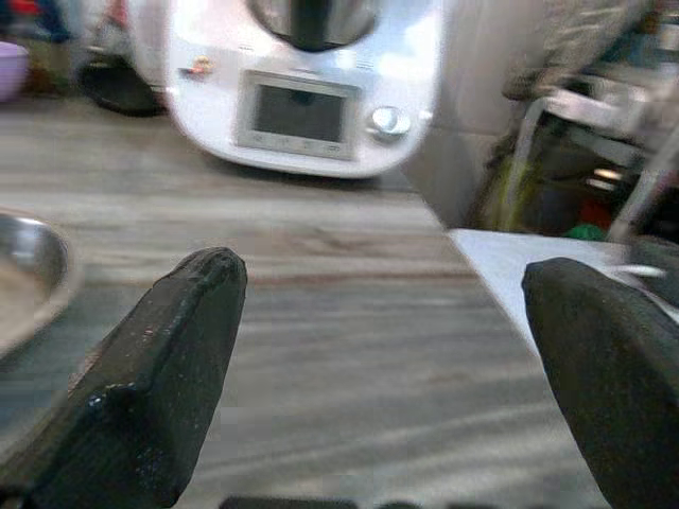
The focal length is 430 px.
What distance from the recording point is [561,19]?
569 millimetres

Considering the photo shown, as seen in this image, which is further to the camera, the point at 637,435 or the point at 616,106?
the point at 616,106

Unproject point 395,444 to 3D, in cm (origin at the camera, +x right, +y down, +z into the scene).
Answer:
(2.5, 8.6, 18.6)

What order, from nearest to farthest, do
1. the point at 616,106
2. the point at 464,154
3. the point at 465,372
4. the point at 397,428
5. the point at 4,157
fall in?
the point at 397,428 < the point at 465,372 < the point at 4,157 < the point at 616,106 < the point at 464,154

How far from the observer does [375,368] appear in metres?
0.226

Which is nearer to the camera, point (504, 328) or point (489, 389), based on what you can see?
point (489, 389)

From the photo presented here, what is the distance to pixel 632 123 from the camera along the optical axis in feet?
1.611

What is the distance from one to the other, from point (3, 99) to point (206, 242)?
40.0 cm

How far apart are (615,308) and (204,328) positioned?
0.235ft

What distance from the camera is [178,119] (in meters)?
0.425

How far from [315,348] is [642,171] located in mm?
425

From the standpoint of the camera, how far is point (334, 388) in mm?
209

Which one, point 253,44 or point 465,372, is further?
point 253,44

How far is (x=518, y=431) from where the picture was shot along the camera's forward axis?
7.97 inches

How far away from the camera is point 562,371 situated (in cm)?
8.5

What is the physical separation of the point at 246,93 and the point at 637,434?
0.439m

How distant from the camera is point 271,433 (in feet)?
0.596

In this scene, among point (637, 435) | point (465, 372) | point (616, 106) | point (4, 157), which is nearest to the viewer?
point (637, 435)

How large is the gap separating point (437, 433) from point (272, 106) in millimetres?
354

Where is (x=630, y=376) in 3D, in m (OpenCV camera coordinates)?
(0.046, 0.020, 0.066)

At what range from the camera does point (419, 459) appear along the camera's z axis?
0.181 m

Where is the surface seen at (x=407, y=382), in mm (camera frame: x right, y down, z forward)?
(36, 69, 220)

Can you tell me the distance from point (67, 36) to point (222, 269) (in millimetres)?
693
